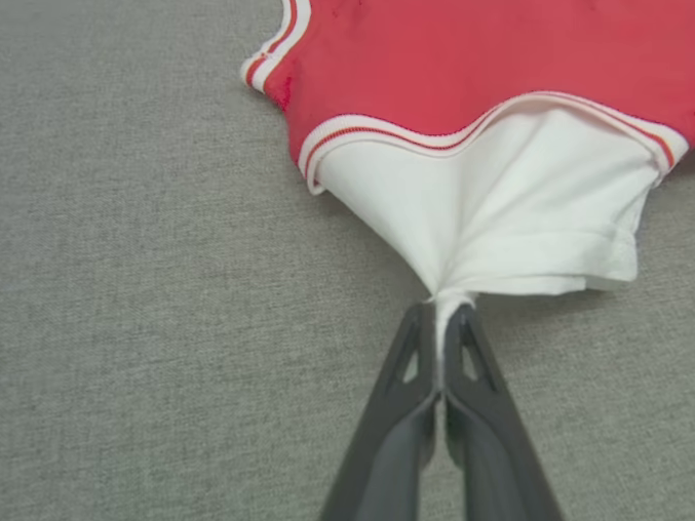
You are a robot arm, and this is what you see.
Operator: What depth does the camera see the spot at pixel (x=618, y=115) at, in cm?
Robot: 18.8 centimeters
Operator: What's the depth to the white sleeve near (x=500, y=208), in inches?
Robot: 6.2 inches
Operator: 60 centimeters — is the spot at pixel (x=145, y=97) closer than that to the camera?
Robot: Yep
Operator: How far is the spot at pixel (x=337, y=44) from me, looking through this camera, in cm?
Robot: 26.3 centimeters
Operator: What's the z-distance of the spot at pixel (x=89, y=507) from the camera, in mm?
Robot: 144 millimeters
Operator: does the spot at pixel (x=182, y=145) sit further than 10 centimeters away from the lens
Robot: Yep
